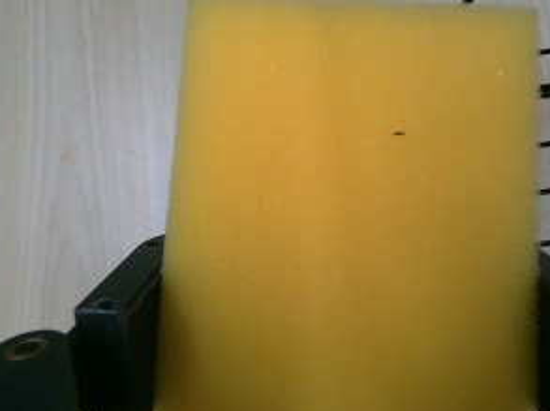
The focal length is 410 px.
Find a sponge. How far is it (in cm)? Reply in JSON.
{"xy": [350, 226], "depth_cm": 7.1}
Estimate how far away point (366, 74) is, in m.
0.073
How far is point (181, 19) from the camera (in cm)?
19.9
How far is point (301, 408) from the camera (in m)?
0.070
